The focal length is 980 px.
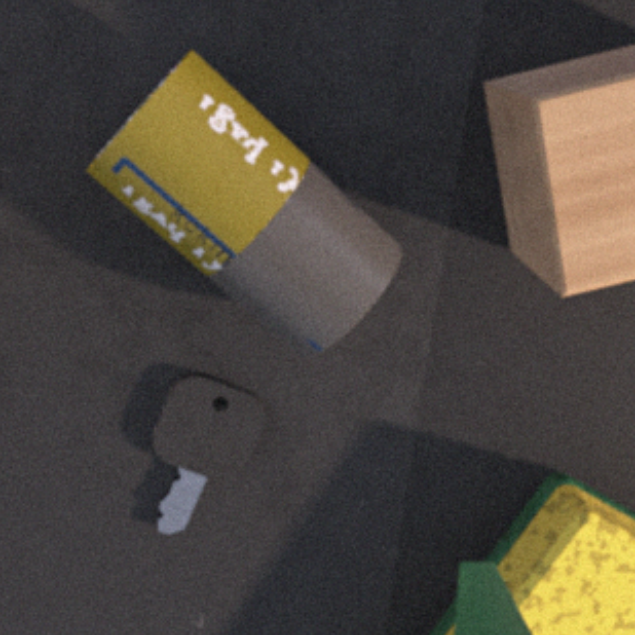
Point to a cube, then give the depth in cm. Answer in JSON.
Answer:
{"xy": [625, 163], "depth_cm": 19.1}

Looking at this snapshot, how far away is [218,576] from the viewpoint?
0.26 meters

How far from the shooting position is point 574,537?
0.765 ft

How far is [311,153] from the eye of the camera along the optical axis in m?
0.23

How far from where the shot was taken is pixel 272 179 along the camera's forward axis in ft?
0.64

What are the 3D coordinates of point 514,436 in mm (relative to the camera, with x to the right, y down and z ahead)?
(50, 30, 251)

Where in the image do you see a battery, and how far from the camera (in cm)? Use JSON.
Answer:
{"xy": [247, 208], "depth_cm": 19.4}

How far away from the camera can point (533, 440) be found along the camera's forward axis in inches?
9.91

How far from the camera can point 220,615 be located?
0.26 metres

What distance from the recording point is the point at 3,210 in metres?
0.22

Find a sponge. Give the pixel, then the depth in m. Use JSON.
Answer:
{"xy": [592, 627], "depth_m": 0.241}

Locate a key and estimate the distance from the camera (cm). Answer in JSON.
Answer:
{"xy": [204, 438], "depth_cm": 24.0}

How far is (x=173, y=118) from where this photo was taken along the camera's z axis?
18.9 centimetres
